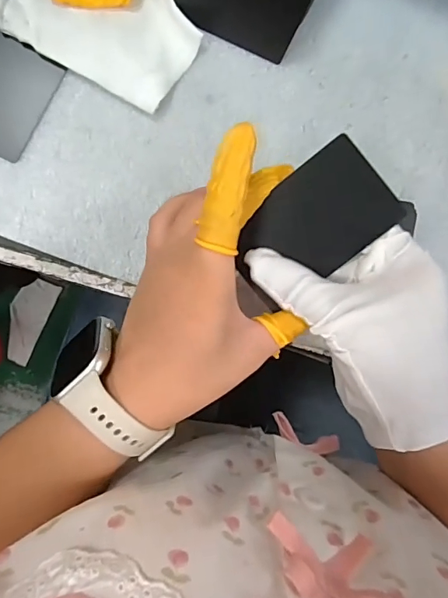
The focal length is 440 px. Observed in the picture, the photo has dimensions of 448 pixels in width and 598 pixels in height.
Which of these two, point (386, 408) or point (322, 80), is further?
point (322, 80)

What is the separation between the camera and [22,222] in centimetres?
28.9

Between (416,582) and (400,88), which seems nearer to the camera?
(416,582)

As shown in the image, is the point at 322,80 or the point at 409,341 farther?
the point at 322,80

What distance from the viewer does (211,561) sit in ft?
0.611

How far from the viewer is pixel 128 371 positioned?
0.725 feet

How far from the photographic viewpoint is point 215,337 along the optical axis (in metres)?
0.204

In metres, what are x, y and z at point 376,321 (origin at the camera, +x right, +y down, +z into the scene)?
(0.070, 0.009, 0.211)

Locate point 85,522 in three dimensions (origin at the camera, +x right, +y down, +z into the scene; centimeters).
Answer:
(-6.0, 9.5, 20.3)

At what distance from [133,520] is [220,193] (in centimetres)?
14.3

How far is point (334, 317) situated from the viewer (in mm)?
215

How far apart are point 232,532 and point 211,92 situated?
0.261 metres

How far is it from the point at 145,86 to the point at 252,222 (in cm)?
13.9

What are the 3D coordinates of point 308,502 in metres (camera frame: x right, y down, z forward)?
(0.040, 0.095, 0.229)

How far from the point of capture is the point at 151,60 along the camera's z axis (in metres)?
0.285

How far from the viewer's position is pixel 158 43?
0.933 ft

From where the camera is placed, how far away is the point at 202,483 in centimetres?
23.4

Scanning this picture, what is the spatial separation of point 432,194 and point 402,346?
0.161 metres

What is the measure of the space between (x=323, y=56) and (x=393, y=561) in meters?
0.303

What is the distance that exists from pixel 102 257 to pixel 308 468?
17.8 cm

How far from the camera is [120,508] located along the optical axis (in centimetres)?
20.5
